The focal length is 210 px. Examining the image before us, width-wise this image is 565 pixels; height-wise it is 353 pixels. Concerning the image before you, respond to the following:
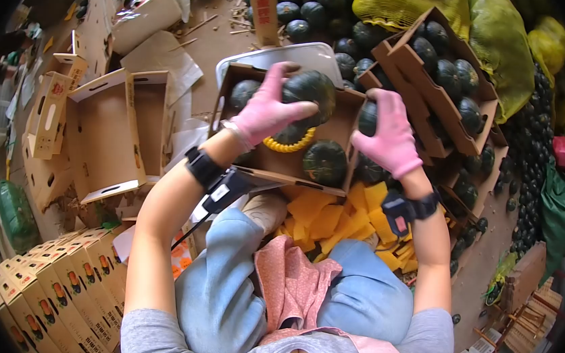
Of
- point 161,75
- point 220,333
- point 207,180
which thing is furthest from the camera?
point 161,75

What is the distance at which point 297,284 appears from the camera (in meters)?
0.41

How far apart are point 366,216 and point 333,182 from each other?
20.0cm

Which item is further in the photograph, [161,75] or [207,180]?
[161,75]

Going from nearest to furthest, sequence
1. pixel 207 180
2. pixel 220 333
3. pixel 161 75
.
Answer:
pixel 220 333, pixel 207 180, pixel 161 75

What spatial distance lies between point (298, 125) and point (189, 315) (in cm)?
31.6

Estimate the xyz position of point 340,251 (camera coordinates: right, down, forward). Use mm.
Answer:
(153, 199, 510)

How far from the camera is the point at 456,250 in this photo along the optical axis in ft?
1.96

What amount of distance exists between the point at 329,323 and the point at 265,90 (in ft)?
1.27

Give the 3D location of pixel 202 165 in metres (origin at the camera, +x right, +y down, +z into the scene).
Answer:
(-0.105, -0.014, 0.259)

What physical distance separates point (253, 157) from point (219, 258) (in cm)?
24.2

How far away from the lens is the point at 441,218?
0.26 meters

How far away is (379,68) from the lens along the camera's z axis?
408 millimetres

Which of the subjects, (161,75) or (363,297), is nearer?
(363,297)

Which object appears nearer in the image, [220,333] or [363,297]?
[220,333]

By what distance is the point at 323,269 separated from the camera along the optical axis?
1.411 ft

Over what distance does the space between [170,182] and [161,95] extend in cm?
36.0

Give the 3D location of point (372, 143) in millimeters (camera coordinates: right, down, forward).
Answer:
(131, -48, 279)

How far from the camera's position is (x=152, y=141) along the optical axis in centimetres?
48.6

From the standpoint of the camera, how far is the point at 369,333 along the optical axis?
20.8cm

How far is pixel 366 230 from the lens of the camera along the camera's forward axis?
55.0cm

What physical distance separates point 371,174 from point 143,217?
53.5cm

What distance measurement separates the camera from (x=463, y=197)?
44.4 cm
